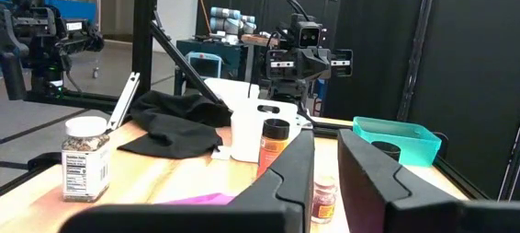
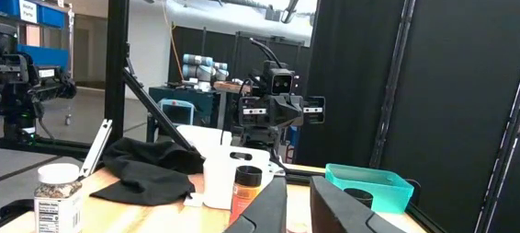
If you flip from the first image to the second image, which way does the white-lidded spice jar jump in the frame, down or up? down
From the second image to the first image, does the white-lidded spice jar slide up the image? yes
